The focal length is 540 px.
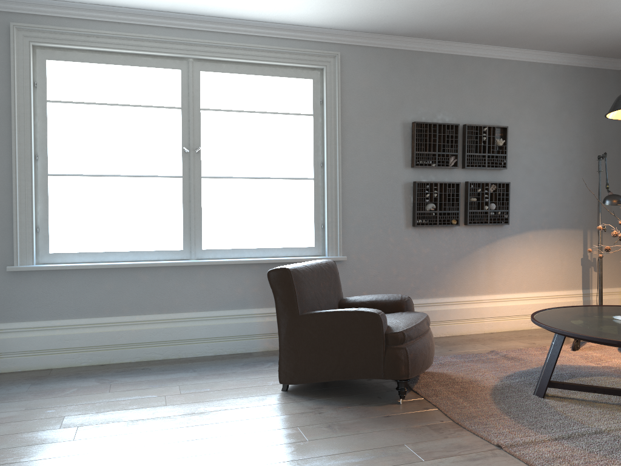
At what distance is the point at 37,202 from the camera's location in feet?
13.4

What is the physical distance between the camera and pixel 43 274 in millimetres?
4047

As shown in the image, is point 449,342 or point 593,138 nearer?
point 449,342

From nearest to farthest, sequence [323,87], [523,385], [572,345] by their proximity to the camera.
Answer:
[523,385] < [572,345] < [323,87]

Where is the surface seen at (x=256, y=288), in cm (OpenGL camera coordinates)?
(-45, -50, -453)

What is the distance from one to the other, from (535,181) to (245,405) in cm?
375

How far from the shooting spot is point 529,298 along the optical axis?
5.33m

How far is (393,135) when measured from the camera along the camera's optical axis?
16.1ft

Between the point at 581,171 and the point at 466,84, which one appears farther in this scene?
the point at 581,171

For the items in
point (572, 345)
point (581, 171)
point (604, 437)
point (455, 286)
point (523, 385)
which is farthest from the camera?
point (581, 171)

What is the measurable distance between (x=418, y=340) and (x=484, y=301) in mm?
2166

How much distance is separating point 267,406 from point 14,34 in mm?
3228

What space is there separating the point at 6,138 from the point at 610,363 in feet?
15.5

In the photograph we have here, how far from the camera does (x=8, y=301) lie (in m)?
3.98

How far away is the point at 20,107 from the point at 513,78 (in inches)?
172

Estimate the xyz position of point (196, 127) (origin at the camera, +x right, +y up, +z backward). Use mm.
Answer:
(-938, 834, -4411)

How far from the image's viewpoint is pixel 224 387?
3514 mm

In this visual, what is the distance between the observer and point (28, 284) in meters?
4.02

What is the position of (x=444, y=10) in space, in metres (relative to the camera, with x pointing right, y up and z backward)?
(1.06, 1.73, -4.24)

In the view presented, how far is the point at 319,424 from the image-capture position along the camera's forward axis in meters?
2.85

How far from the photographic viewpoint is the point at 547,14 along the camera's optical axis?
4.37m

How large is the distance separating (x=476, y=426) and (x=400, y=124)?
292cm

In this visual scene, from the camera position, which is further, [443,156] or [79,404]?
[443,156]
